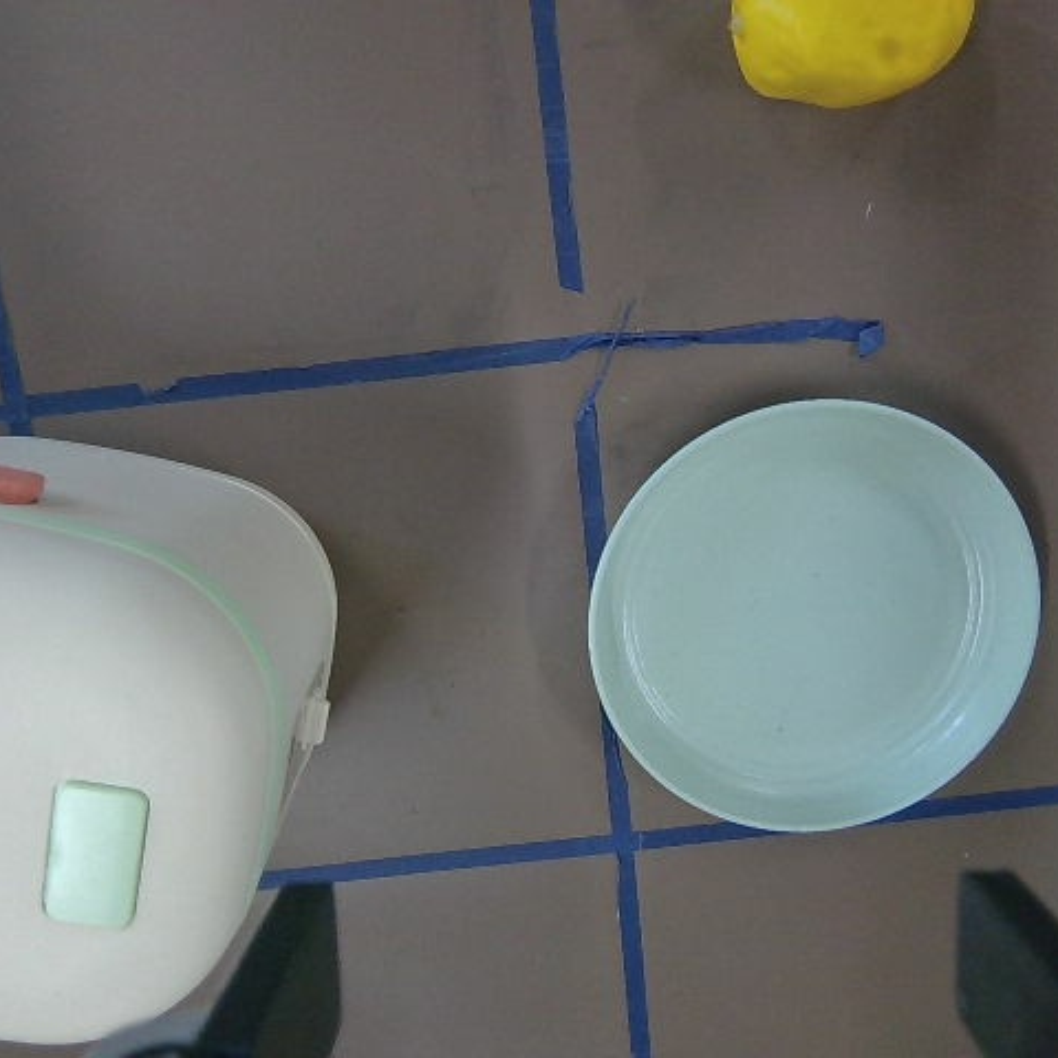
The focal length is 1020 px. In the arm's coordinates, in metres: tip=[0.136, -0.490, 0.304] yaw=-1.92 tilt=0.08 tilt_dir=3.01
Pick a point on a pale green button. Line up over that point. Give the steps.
Pale green button: pixel (98, 821)
Going straight down, the gripper lands at: (581, 542)
Error right in the picture ≈ -0.144 m
Error up in the picture ≈ -0.044 m
Picture right, in the arm's axes = (cos(yaw), sin(yaw)) = (cos(-1.92), sin(-1.92)) = (-0.342, -0.940)
Picture up, in the arm's axes = (-sin(yaw), cos(yaw)) = (0.940, -0.342)
Move = error right × picture right + error up × picture up = -0.144 × (-0.342, -0.940) + (-0.044) × (0.940, -0.342) = (0.008, 0.150) m
Target = tip + move = (0.136, -0.490) + (0.008, 0.150) = (0.144, -0.340) m
Length of the move = √(0.008² + 0.150²) = 0.150 m
Lined up already (within 0.02 m)? 0.150 ≥ 0.02, so no
